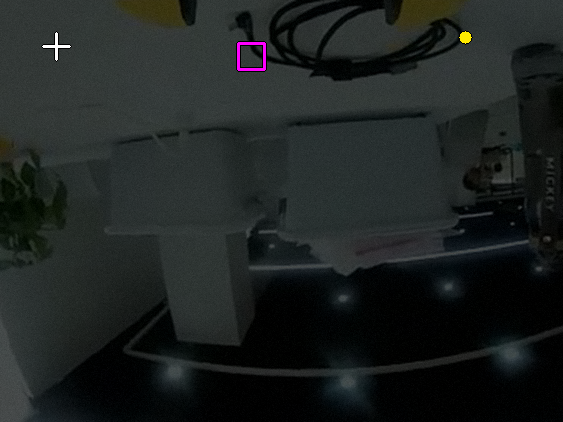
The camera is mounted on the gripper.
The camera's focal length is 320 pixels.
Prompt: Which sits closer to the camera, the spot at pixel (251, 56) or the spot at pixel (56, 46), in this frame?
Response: the spot at pixel (56, 46)

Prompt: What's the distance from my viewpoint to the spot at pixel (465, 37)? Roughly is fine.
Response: 23 centimetres

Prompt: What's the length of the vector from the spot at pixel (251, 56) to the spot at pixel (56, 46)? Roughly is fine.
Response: 18 centimetres

